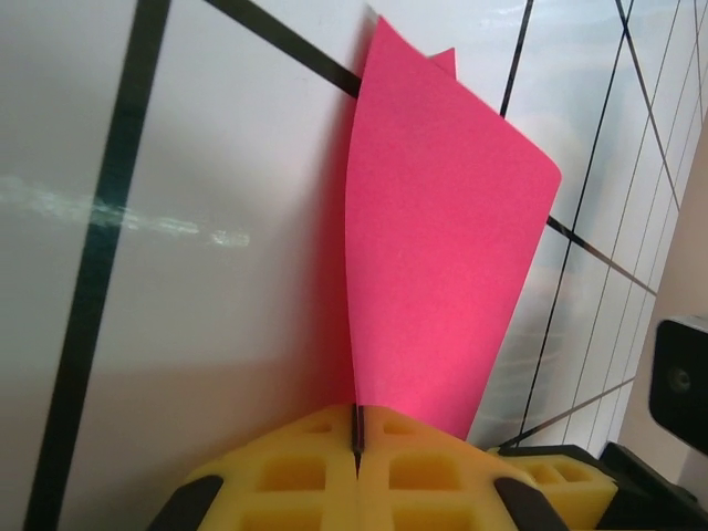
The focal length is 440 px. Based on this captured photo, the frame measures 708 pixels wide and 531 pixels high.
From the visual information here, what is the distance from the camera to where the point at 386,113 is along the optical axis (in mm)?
89

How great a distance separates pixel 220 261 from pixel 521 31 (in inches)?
4.50

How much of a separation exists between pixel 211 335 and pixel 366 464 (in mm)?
32

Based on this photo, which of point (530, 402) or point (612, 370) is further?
point (612, 370)

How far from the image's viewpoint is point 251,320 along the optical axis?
0.076 m

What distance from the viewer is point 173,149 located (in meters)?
0.060

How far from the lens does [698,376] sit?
0.146m

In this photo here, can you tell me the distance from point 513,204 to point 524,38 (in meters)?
0.050

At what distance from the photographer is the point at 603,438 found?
424mm

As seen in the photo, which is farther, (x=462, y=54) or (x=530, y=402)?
(x=530, y=402)

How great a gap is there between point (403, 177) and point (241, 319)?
4.7cm

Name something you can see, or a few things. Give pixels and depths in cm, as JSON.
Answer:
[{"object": "tabletop", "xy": [221, 365], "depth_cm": 7.4}, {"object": "paper plane", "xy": [443, 254], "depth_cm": 11.4}]

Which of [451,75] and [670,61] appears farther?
[670,61]

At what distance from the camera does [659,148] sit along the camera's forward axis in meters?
0.330

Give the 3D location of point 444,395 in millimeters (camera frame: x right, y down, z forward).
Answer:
(27, 38, 130)

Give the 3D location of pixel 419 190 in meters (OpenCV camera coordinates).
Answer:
(0.016, -0.018, 0.102)

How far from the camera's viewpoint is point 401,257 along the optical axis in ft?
0.337

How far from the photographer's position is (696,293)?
53.3 cm
